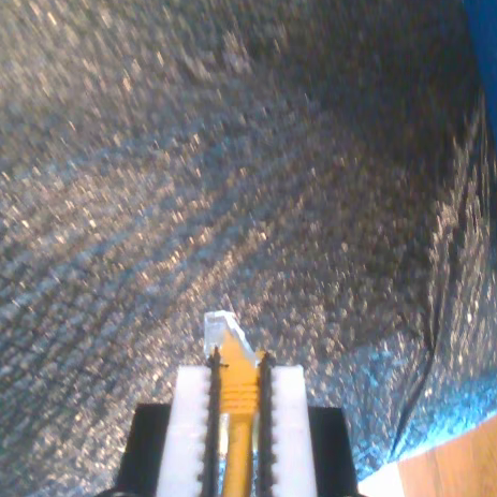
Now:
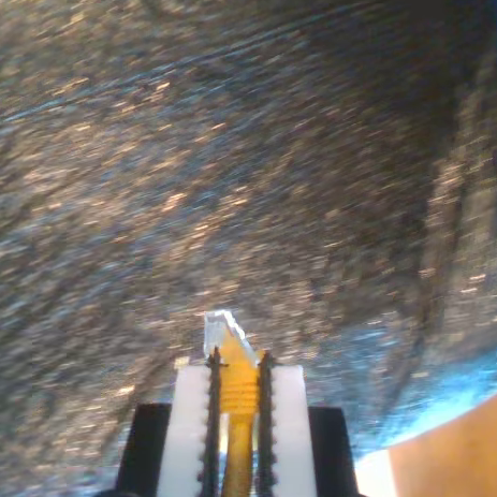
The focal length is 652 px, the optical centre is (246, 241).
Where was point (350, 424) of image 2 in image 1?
[364, 436]
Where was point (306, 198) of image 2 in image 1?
[320, 233]
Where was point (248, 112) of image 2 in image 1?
[268, 160]
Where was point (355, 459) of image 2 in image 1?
[370, 470]
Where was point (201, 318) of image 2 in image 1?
hidden
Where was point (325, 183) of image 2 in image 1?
[336, 220]
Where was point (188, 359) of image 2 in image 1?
hidden
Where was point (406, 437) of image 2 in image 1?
[416, 451]
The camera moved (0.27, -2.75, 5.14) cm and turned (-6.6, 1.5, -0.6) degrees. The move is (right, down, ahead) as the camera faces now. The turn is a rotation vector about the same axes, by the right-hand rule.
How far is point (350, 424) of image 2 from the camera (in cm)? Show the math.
Same point in image 1: (364, 436)
Lens distortion: small
Corrected for the turn = (364, 436) rotated by (6.6, -1.5, 0.6) degrees = (342, 357)
Shift in y = 357 - 424 = -67 px
Pixels from centre = 357 - 241 = 116 px
Depth = (focal length · move down - pixels from centre · move ahead) / shift = (652 · (-2.75) - 116 · 5.14) / (-67) = (-1793 - 596.24) / (-67) = -2389.24 / (-67) = 35.7 cm
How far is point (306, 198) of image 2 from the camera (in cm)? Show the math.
Same point in image 1: (320, 233)
Lens distortion: small
Corrected for the turn = (320, 233) rotated by (6.6, -1.5, 0.6) degrees = (304, 158)
Shift in y = 158 - 198 = -40 px
Pixels from centre = 158 - 241 = -83 px
Depth = (focal length · move down - pixels from centre · move ahead) / shift = (652 · (-2.75) - (-83) · 5.14) / (-40) = (-1793 - (-426.62)) / (-40) = -1366.38 / (-40) = 34.2 cm
